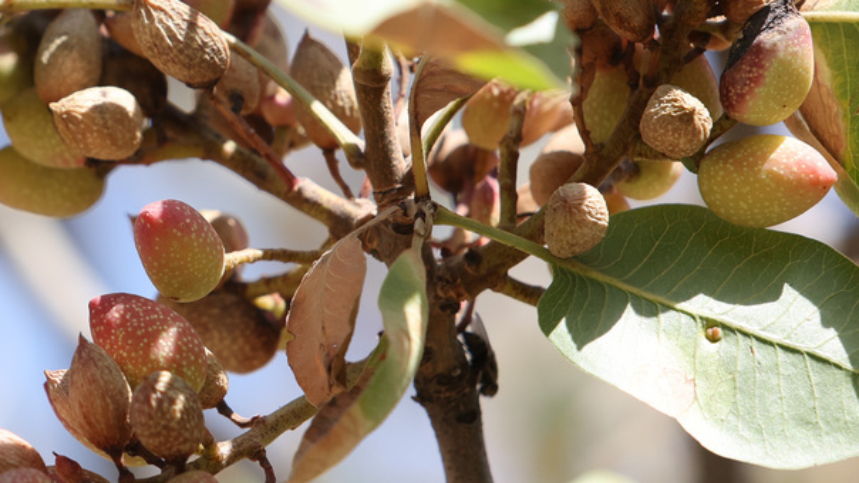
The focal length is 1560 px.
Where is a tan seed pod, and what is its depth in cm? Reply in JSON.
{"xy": [323, 90], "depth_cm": 26.2}
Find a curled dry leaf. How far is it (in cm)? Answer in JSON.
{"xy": [324, 318], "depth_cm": 21.9}
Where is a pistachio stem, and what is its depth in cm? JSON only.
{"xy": [303, 100], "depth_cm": 24.5}
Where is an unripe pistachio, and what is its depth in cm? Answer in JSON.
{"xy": [764, 179], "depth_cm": 22.3}
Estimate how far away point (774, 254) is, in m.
0.230
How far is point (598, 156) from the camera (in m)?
0.236
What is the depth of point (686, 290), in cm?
23.0
